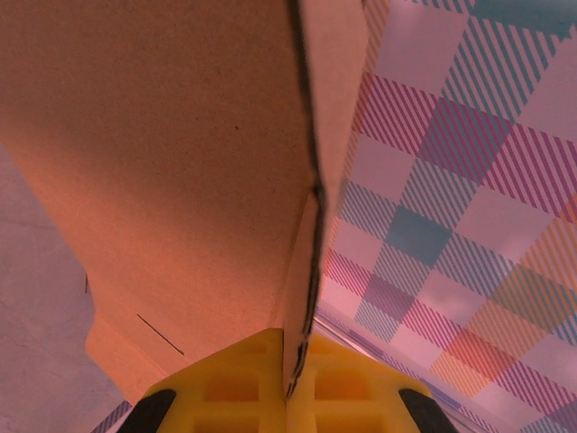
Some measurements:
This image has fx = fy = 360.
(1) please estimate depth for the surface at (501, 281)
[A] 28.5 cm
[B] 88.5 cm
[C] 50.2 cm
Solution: [C]
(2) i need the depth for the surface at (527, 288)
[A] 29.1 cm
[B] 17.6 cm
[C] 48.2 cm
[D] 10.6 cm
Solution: [C]
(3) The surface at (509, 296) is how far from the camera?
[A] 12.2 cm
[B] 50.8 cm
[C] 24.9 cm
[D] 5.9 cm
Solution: [B]
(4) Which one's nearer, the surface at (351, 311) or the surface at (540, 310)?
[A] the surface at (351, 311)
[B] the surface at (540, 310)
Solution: [B]
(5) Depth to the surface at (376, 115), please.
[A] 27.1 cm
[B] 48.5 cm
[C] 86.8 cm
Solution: [B]
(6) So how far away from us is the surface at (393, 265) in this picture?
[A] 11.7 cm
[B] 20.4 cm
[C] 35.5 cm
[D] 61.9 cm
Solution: [D]
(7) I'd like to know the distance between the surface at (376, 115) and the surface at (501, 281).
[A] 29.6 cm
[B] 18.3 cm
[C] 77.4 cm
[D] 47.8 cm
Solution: [A]
